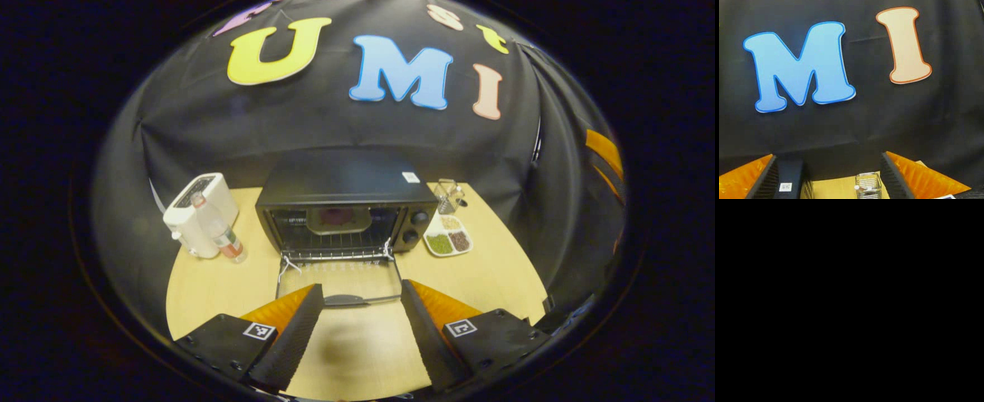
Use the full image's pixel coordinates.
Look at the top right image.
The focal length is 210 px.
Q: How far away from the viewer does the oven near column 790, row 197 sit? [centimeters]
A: 39.4 cm
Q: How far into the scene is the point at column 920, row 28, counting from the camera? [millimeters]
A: 698 mm
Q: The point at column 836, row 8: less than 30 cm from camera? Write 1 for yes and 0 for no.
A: 0
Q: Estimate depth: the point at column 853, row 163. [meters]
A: 0.734 m
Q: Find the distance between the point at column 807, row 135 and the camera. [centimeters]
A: 68.3 cm
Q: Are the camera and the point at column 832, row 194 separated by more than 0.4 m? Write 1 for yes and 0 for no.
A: 1
